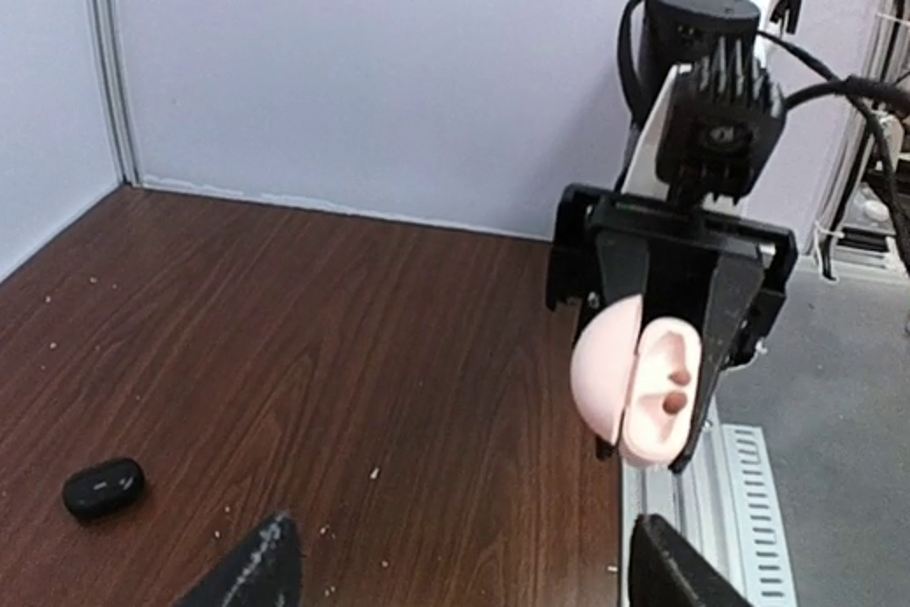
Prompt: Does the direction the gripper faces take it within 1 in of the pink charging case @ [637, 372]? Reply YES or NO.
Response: NO

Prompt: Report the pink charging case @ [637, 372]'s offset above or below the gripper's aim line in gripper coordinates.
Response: down: 0.9 in

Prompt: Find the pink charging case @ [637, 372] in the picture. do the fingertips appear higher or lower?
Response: lower

